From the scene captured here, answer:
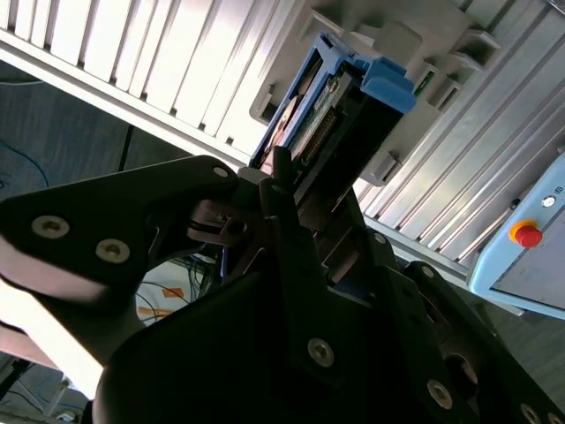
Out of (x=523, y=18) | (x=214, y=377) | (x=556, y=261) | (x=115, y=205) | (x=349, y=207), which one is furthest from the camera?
(x=556, y=261)

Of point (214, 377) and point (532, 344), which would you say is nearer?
point (214, 377)

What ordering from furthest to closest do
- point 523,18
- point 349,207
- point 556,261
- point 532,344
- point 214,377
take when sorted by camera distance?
point 532,344 → point 556,261 → point 523,18 → point 349,207 → point 214,377

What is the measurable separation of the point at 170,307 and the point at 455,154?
1.452 m

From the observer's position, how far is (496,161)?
46.3 centimetres

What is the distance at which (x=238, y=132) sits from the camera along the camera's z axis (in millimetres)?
457

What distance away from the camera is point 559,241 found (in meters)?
0.491

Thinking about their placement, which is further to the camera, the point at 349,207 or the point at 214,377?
the point at 349,207

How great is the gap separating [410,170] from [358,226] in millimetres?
379

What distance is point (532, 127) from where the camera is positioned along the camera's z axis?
0.439m

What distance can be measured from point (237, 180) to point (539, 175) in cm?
51.3

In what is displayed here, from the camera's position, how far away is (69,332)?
6.5 cm

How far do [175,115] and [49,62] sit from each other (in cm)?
15.7

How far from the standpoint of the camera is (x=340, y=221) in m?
0.138

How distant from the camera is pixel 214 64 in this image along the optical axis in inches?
16.34

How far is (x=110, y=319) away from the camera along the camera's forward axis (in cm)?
7.0

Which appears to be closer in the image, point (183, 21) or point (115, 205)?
point (115, 205)

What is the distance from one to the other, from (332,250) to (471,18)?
376mm

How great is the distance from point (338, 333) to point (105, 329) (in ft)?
0.154

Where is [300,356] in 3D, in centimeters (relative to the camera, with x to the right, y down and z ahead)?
(0.4, 2.7, 6.5)

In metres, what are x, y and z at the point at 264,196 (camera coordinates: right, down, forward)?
(-0.006, -0.004, 0.112)

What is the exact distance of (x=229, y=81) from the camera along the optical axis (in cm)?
42.5

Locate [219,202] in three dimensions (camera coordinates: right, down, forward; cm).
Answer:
(-1.9, -0.2, 10.7)
